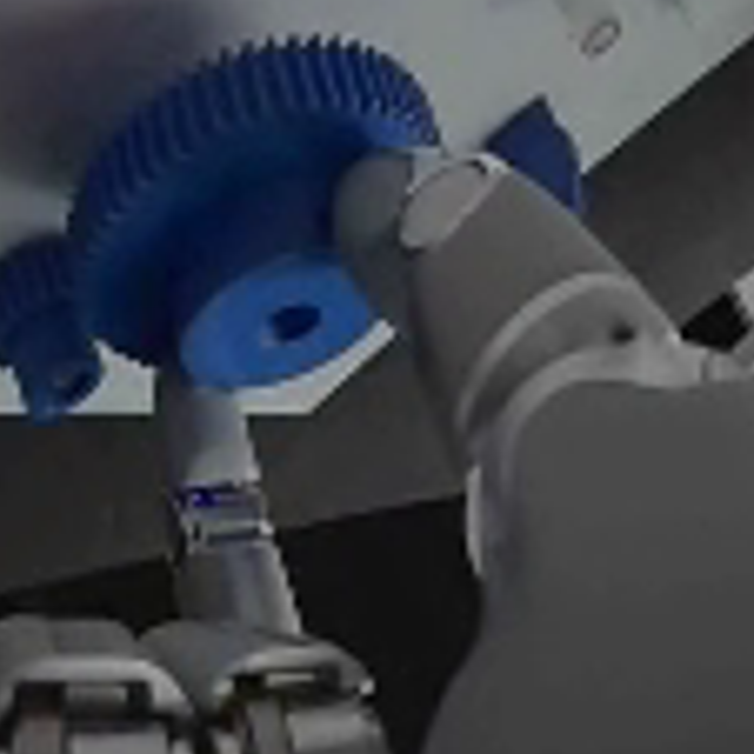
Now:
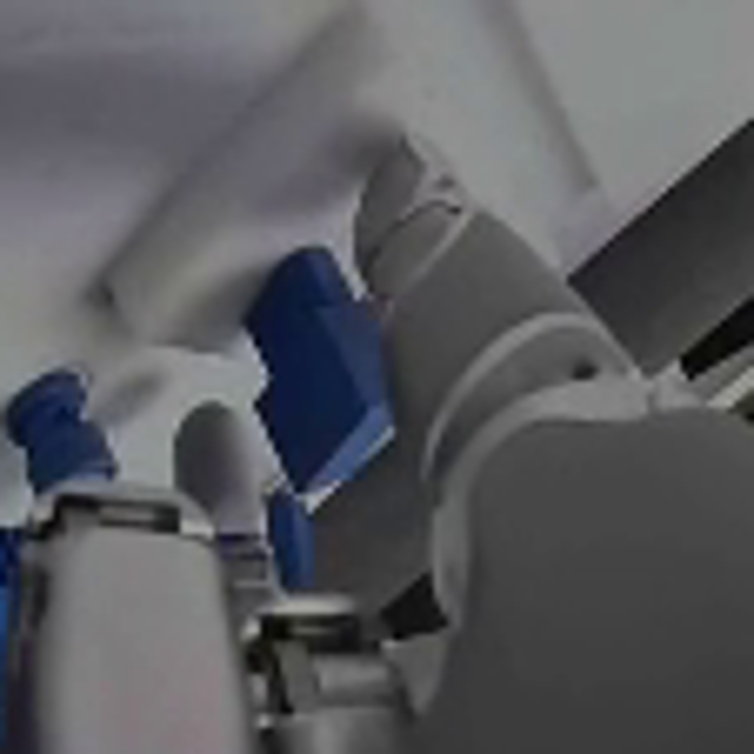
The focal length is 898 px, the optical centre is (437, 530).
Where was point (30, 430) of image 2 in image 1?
out of view
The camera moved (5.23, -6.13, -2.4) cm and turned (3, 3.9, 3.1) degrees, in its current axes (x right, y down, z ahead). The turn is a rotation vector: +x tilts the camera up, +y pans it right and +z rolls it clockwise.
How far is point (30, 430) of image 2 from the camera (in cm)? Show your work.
Match in image 1: out of view, so can't triangulate
Depth by eye ≈ 13.2 cm
